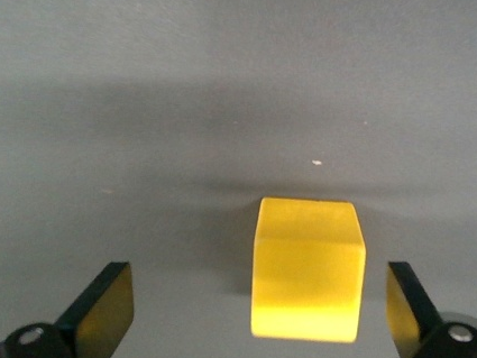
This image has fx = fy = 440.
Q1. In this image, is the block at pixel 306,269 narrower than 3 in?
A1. Yes

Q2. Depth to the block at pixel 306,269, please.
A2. About 0.199 m

